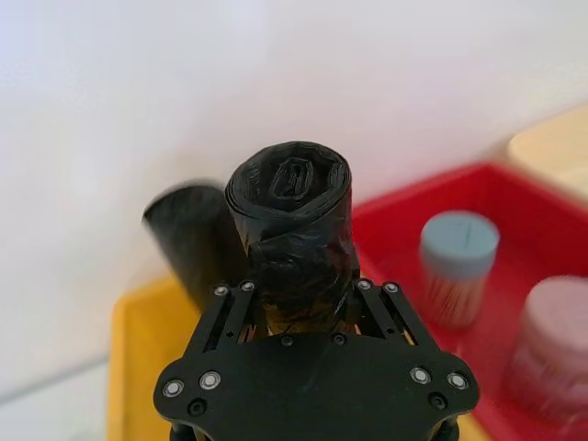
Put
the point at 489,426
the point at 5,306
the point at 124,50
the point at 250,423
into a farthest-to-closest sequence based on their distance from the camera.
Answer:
the point at 5,306
the point at 124,50
the point at 489,426
the point at 250,423

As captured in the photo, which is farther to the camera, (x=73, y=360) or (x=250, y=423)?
(x=73, y=360)

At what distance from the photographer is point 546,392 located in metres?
0.209

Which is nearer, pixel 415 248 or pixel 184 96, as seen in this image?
pixel 184 96

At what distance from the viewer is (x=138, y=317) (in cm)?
28.4

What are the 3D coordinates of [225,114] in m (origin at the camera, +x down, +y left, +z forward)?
(-0.080, 0.050, 0.261)

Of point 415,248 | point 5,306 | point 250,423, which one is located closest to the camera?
point 250,423

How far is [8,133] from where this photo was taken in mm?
219

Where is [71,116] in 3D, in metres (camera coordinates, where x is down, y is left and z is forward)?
(-0.068, 0.141, 0.226)

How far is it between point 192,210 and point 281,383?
0.371ft

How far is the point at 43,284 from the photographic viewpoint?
10.88 inches

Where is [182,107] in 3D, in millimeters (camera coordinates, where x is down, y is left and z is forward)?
(-81, 77, 248)

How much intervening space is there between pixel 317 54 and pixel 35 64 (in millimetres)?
178

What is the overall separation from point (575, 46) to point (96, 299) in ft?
1.615

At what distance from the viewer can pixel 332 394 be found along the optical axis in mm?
97

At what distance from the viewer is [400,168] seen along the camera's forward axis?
34.4cm

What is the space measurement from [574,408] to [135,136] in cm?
32.0

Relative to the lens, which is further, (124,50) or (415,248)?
(415,248)

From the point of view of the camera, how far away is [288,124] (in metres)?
0.282

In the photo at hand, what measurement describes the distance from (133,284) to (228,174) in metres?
0.124

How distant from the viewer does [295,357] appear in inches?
4.30

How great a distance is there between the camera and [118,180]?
25.7 centimetres

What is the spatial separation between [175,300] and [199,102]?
15.5 cm
